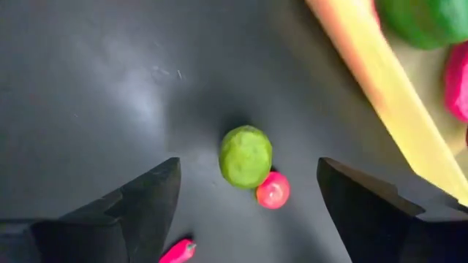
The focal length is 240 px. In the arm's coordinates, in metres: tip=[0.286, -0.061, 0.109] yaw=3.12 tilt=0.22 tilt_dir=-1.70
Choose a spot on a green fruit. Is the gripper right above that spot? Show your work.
Green fruit: at (246, 155)
Going straight down, the gripper lands at: (243, 139)
Offset right in the image ≈ 0.002 m
Offset up in the image ≈ -0.011 m
Image right, in the arm's axes = (cos(yaw), sin(yaw)) = (cos(3.12), sin(3.12)) = (-1.000, 0.022)
Image up, in the arm's axes = (-sin(yaw), cos(yaw)) = (-0.022, -1.000)
Move = offset right × image right + offset up × image up = 0.002 × (-1.000, 0.022) + (-0.011) × (-0.022, -1.000) = (-0.002, 0.011) m
Target = tip + move = (0.286, -0.061) + (-0.002, 0.011) = (0.284, -0.050) m
Length of the move = √((-0.002)² + 0.011²) = 0.011 m
Lined up (within 0.02 m)? 0.011 < 0.02, so yes
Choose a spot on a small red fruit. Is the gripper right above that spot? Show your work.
Small red fruit: at (273, 191)
Going straight down, the gripper lands at: (243, 139)
Offset right in the image ≈ 0.026 m
Offset up in the image ≈ -0.045 m
Image right, in the arm's axes = (cos(yaw), sin(yaw)) = (cos(3.12), sin(3.12)) = (-1.000, 0.022)
Image up, in the arm's axes = (-sin(yaw), cos(yaw)) = (-0.022, -1.000)
Move = offset right × image right + offset up × image up = 0.026 × (-1.000, 0.022) + (-0.045) × (-0.022, -1.000) = (-0.025, 0.046) m
Target = tip + move = (0.286, -0.061) + (-0.025, 0.046) = (0.261, -0.015) m
Length of the move = √((-0.025)² + 0.046²) = 0.052 m
Lined up (within 0.02 m)? 0.052 ≥ 0.02, so no
